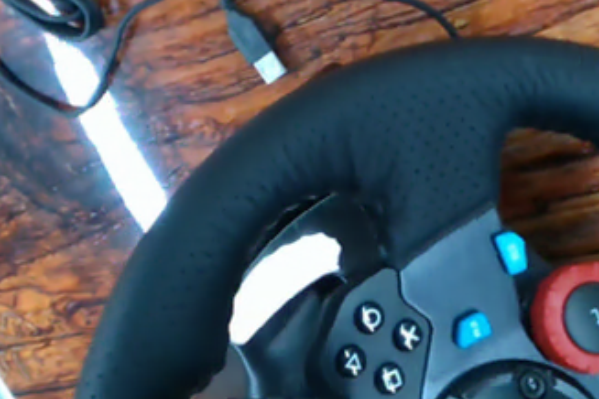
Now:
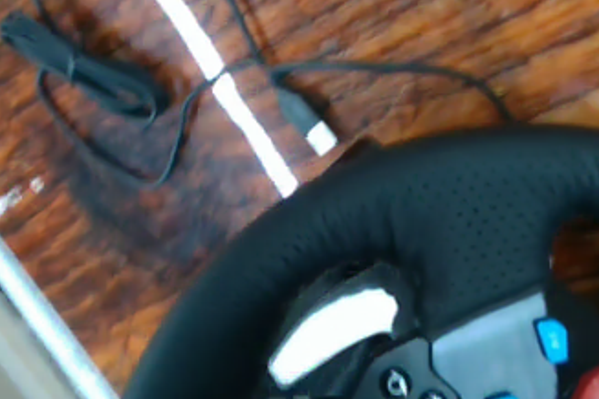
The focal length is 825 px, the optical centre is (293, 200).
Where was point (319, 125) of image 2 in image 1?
[268, 53]
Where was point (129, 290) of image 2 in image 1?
[27, 236]
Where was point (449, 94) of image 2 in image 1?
[408, 24]
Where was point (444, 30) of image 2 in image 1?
out of view
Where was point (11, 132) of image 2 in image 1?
out of view
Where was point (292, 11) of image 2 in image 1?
out of view
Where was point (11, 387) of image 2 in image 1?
out of view
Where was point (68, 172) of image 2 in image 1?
out of view
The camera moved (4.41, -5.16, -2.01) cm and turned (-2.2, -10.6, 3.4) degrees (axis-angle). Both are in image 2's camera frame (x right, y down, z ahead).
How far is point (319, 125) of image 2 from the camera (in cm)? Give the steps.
Same point in image 1: (268, 53)
Lens distortion: small
With the camera's turn undone = (268, 53) rotated by (2.2, 10.6, -3.4) degrees = (412, 15)
Parallax in y = 15 − 125 = -110 px
Pixels from centre = 15 − 200 = -185 px
Depth = (focal length × move down − pixels from centre × move ahead) / parallax = (825 × (-5.16) − (-185) × (-2.01)) / (-110) = (-4257 − 371.85) / (-110) = -4628.85 / (-110) = 42.1 cm
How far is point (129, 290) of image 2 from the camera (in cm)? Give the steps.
Same point in image 1: (27, 236)
Lens distortion: small
With the camera's turn undone = (27, 236) rotated by (2.2, 10.6, -3.4) degrees = (189, 214)
Parallax in y = 214 − 290 = -76 px
Pixels from centre = 214 − 200 = 14 px
Depth = (focal length × move down − pixels from centre × move ahead) / parallax = (825 × (-5.16) − 14 × (-2.01)) / (-76) = (-4257 − (-28.14)) / (-76) = -4228.86 / (-76) = 55.6 cm
